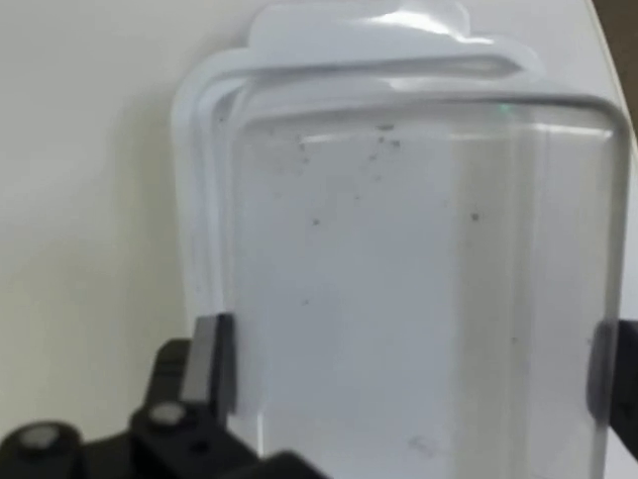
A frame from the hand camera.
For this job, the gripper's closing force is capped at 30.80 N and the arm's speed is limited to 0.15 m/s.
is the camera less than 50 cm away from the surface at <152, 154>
Yes
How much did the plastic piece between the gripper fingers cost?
Can't tell from the photo
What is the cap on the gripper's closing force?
30.80 N
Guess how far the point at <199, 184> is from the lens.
20.3 cm
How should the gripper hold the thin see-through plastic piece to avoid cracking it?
Gently, by its sides
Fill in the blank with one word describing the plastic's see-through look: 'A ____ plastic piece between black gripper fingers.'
Transparent
